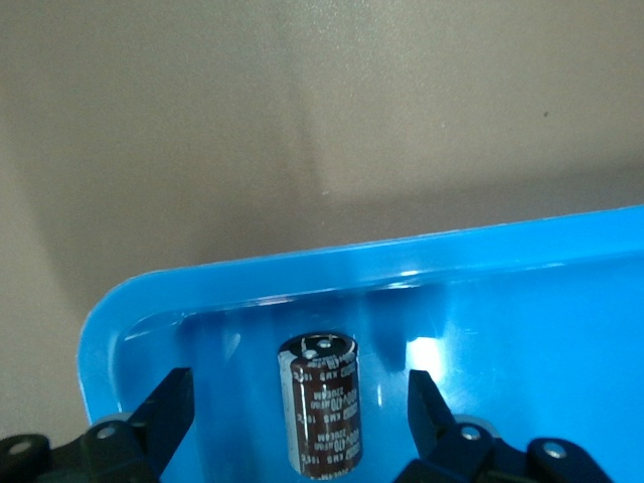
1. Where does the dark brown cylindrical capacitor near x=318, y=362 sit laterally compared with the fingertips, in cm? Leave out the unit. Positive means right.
0.8
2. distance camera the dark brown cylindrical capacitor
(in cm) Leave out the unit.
13.6
